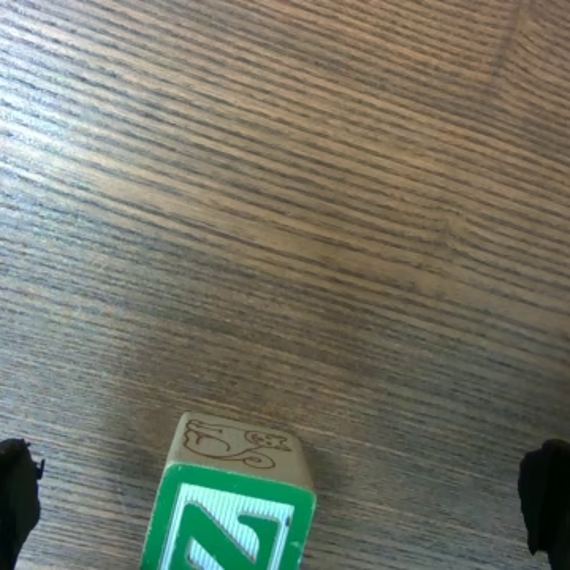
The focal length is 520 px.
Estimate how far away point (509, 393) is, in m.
0.133
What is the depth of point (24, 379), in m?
0.121
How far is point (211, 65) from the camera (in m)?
0.121
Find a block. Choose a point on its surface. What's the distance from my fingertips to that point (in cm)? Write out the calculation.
Where the fingertips would meet: pixel (285, 468), depth: about 9.5 cm
Block: pixel (236, 497), depth: about 9.5 cm
Forward = object depth - fingertip depth = 9.5 - 9.5 = 0.0 cm
Right of the fingertips: about -0.9 cm
Down from the fingertips: about 0.6 cm
Straight-line distance = sqrt(forward^2 + right^2 + down^2) = sqrt(0.0^2 + (-0.9)^2 + 0.6^2) = 1.1 cm
